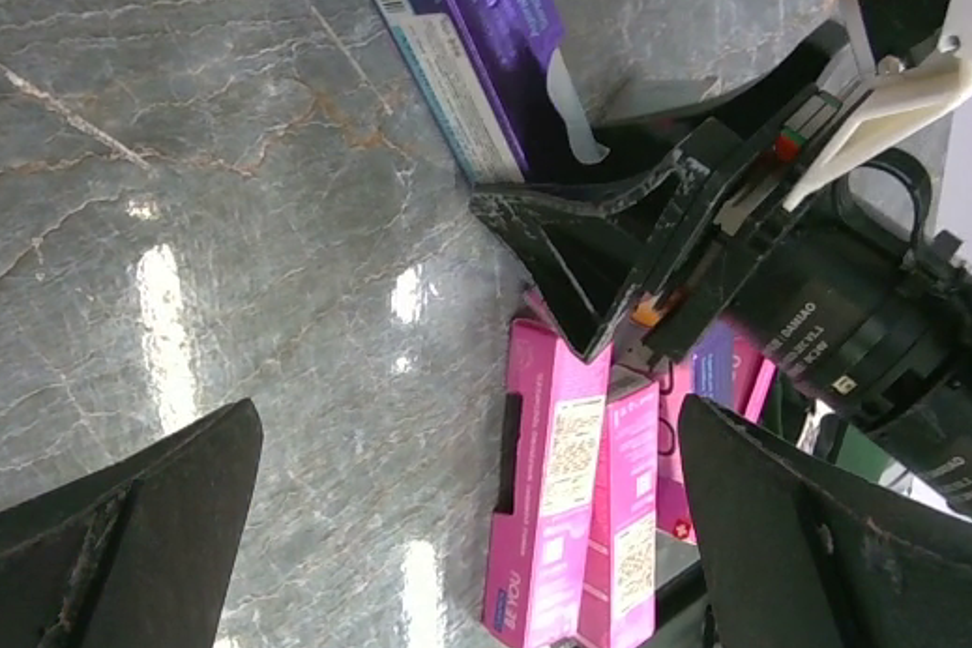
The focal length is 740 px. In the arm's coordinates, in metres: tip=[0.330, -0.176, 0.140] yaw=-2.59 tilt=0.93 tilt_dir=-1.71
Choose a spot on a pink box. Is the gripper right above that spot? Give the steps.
Pink box: at (617, 624)
Going straight down, the gripper lands at: (219, 315)
Gap right in the picture ≈ 0.194 m
Gap up in the picture ≈ -0.193 m
Picture right, in the arm's axes = (cos(yaw), sin(yaw)) = (cos(-2.59), sin(-2.59)) = (-0.852, -0.524)
Picture up, in the arm's axes = (-sin(yaw), cos(yaw)) = (0.524, -0.852)
Move = gap right × picture right + gap up × picture up = 0.194 × (-0.852, -0.524) + (-0.193) × (0.524, -0.852) = (-0.266, 0.063) m
Target = tip + move = (0.330, -0.176) + (-0.266, 0.063) = (0.064, -0.113) m
Distance to move = √((-0.266)² + 0.063²) = 0.273 m
Lined up (within 0.02 m)? 0.273 ≥ 0.02, so no
